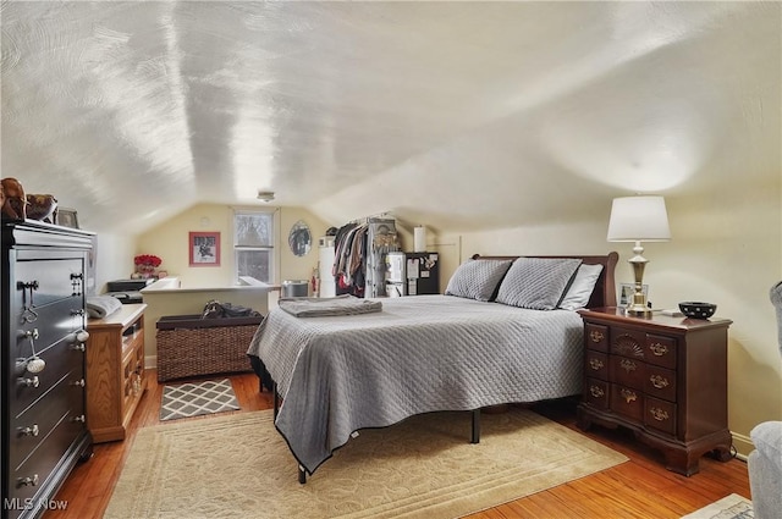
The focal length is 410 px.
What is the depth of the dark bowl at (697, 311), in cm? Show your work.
Opposite edges: (678, 306), (716, 310)
Physical size ≈ 20.7 cm
Size in pixels = sqrt((716 - 678)^2 + (310 - 306)^2) = 38 px
Distance from the camera = focal length * physical size / size in pixels = 410 * 20.7 / 38 = 223.3 cm
